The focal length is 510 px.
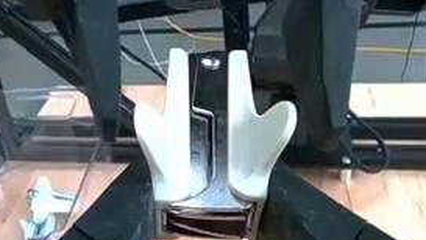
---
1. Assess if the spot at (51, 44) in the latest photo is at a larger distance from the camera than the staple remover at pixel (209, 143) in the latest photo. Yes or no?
yes
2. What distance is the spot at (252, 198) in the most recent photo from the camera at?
That's 9.5 cm.
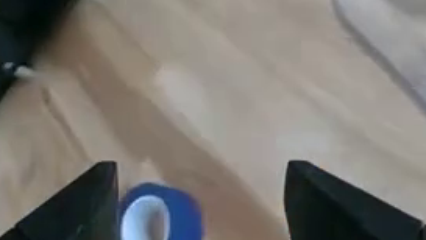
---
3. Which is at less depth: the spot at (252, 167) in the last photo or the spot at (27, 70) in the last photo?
Should be the spot at (252, 167) in the last photo.
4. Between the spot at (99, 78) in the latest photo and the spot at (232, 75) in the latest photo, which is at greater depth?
The spot at (99, 78) in the latest photo is the farther one.
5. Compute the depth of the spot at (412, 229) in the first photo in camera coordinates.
49.8 cm or so.
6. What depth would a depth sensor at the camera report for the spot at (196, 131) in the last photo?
Depth: 36.6 cm.
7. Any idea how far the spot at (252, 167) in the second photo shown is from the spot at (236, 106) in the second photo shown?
About 4.6 cm.
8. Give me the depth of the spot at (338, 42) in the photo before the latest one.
Its depth is about 14.1 cm.
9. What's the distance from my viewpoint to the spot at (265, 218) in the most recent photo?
The spot at (265, 218) in the most recent photo sits about 31.6 cm away.
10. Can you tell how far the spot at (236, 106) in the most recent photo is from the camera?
Its depth is about 35.2 cm.
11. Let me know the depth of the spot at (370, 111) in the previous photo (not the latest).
The depth is 66.1 cm.
